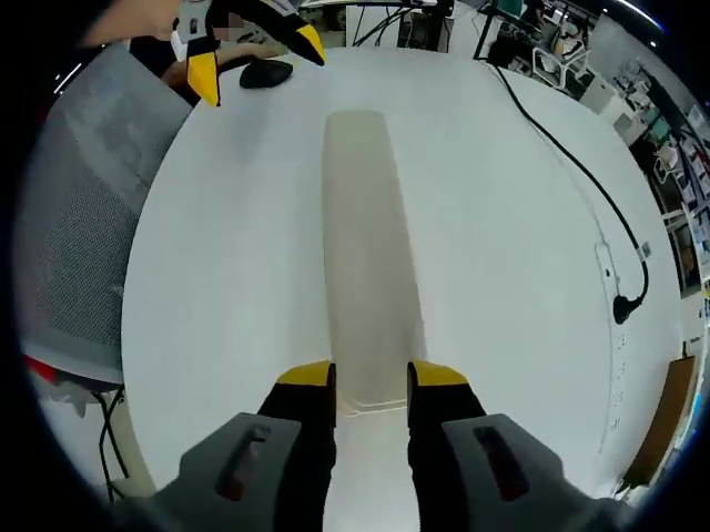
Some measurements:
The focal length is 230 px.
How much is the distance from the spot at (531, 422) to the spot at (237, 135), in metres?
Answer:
0.440 metres.
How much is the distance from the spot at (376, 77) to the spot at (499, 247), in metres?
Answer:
0.298 metres.
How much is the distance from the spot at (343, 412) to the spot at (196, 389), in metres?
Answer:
0.128 metres.
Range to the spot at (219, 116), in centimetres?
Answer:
24.9 centimetres.
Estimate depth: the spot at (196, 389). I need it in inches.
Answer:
5.4 inches.
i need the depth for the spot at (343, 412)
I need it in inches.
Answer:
5.5 inches.
